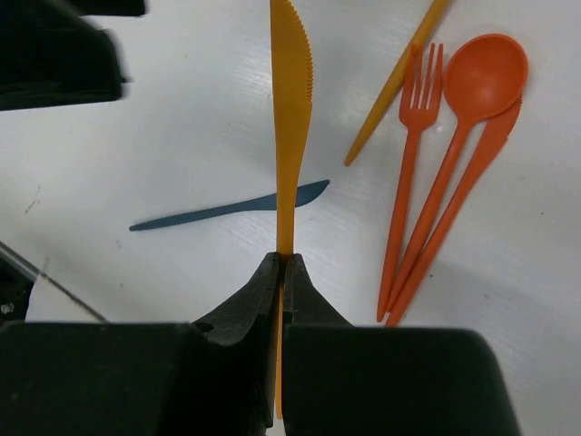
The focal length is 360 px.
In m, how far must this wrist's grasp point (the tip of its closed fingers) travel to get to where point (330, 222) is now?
0.106

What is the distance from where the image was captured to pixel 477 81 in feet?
0.637

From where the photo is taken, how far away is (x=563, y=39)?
0.187 metres

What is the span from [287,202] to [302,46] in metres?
0.055

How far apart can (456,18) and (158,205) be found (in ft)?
0.847

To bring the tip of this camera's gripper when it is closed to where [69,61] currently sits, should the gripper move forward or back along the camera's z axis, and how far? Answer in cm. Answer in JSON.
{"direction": "back", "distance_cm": 7.8}

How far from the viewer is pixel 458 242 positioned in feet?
0.724

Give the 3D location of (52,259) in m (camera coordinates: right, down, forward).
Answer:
(-0.260, 0.046, 0.372)

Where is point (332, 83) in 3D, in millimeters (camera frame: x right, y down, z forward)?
(23, -88, 236)

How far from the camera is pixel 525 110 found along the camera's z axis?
198mm

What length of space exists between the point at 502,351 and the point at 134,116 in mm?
327

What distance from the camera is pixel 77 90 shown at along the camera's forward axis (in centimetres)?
7.3

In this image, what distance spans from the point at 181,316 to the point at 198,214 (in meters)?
0.096

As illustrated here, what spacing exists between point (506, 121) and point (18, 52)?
0.710 feet

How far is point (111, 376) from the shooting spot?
0.030 meters

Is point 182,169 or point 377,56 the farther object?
point 182,169

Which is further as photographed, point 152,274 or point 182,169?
point 152,274

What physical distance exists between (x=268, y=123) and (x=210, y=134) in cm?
5.1

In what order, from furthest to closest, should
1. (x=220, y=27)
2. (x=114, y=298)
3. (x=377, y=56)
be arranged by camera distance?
(x=114, y=298)
(x=220, y=27)
(x=377, y=56)

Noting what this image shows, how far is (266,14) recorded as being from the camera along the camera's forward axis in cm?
24.6

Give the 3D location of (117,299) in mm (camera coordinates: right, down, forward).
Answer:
(-176, 81, 344)

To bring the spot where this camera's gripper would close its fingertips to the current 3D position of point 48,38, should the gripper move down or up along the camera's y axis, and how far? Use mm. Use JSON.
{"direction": "up", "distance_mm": 53}

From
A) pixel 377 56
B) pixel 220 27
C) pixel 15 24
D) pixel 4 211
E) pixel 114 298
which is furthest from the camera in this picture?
pixel 4 211

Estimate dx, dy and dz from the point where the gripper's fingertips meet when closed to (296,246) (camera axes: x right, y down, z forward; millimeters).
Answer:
(4, 4, 114)

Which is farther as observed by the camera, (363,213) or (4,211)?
(4,211)

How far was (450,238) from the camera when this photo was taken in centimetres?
22.2

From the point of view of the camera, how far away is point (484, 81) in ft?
0.632
